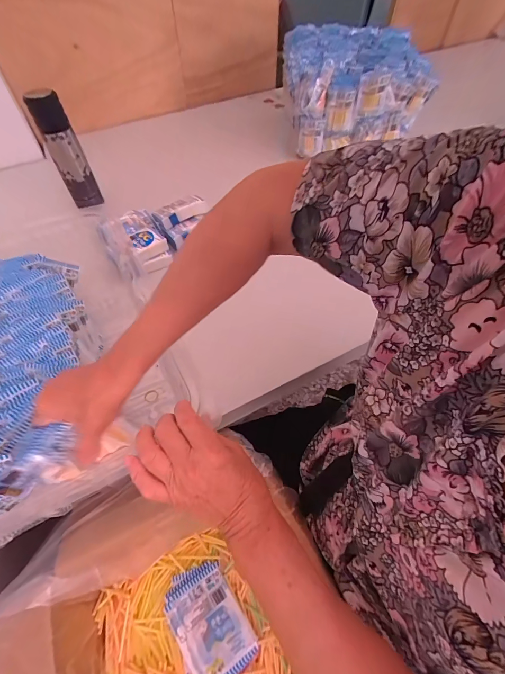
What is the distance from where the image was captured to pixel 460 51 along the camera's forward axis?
1.585 metres

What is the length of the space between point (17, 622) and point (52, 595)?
0.041m

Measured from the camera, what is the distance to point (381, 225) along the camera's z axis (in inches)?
8.37

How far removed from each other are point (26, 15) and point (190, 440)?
162.1cm

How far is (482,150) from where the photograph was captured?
0.584 feet

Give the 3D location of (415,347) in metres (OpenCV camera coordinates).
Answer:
(0.123, 0.009, 0.230)

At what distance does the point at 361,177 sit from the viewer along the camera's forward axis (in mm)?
216

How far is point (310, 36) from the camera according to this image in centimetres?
94.6

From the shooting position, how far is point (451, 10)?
1.444m

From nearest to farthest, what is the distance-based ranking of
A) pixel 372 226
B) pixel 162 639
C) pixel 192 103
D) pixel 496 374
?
pixel 496 374, pixel 372 226, pixel 162 639, pixel 192 103

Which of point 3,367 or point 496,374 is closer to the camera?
point 496,374

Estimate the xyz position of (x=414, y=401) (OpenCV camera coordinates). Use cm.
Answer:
(11.7, 4.7, 21.8)

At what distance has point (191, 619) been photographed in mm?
358

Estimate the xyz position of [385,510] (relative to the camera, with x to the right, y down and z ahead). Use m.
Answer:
(0.116, 0.153, 0.259)

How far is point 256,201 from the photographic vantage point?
0.263 metres

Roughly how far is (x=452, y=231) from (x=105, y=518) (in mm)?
450

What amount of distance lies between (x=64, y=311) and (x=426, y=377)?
0.457m

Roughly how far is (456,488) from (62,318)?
0.492 m

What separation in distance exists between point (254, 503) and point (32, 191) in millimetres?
1226

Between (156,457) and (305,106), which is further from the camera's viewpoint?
(305,106)

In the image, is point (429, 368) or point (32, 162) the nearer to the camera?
point (429, 368)

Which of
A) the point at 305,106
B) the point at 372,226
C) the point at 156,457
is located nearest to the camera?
the point at 372,226

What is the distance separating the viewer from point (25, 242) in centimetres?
112.6
